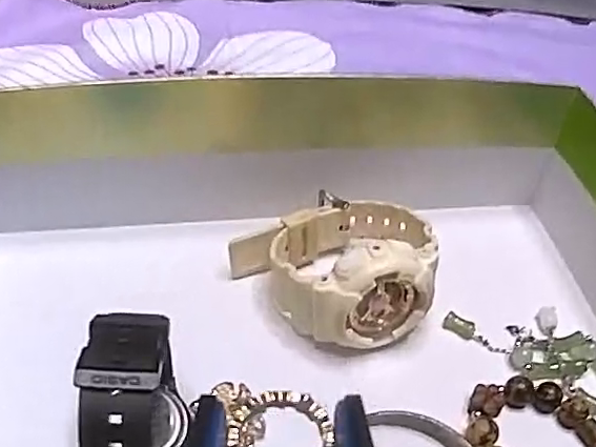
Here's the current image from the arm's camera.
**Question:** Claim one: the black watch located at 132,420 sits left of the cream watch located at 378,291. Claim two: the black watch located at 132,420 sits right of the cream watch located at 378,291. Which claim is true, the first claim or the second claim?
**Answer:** The first claim

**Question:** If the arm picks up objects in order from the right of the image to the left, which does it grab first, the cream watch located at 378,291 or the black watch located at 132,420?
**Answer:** The cream watch

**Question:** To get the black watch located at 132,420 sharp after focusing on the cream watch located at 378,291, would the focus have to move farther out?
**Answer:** No

